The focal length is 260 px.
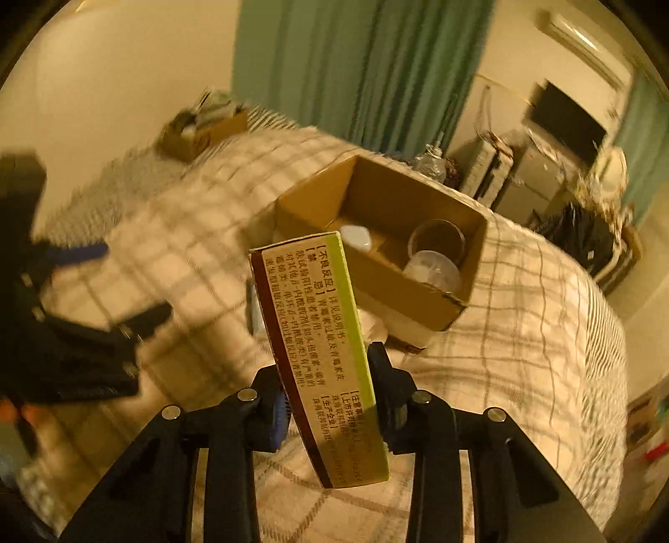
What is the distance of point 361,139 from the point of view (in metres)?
2.216

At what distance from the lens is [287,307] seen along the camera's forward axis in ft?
0.257

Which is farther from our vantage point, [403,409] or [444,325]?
[444,325]

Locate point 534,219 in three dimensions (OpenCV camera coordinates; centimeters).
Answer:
(131.0, -39.8, 127.4)

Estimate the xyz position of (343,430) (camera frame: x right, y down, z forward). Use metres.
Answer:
(0.003, 0.053, 0.080)

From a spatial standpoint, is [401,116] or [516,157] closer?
[516,157]

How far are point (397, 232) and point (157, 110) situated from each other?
0.776 m

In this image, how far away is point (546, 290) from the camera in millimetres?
303

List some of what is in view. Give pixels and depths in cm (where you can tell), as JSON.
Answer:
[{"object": "printed medicine box", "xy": [322, 355], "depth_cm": 7.9}, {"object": "brown basket", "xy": [436, 240], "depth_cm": 37.2}, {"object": "white-capped bottle", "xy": [355, 238]}, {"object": "clear plastic cup", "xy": [432, 267]}]

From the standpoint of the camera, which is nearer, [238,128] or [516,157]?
[238,128]

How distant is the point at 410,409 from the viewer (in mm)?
75

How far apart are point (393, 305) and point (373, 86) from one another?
7.798 ft

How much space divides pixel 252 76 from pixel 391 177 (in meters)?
1.005

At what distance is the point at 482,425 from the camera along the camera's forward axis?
0.062 meters

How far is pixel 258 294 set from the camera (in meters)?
0.078

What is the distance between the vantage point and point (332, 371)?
7.9 centimetres

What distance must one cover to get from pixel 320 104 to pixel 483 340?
1787 millimetres

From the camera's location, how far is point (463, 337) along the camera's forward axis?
0.926 ft
